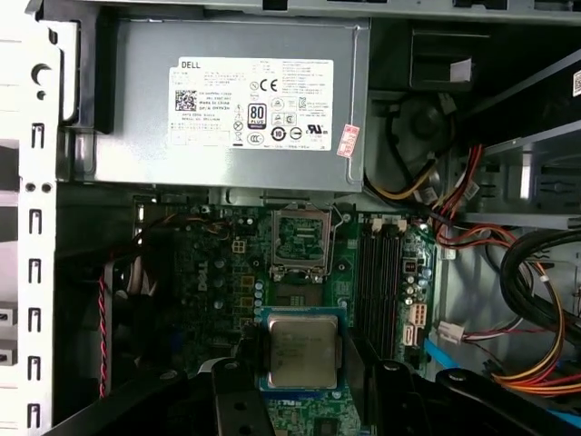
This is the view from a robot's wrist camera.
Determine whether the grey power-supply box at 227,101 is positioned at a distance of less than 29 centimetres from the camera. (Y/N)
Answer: Y.
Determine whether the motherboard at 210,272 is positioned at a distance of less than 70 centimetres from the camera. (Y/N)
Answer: Y.
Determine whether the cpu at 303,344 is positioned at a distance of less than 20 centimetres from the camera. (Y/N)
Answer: Y.
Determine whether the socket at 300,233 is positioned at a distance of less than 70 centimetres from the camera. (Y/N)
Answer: Y.
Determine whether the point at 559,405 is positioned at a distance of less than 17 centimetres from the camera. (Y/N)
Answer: N.
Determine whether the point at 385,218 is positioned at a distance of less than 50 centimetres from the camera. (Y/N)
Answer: Y.
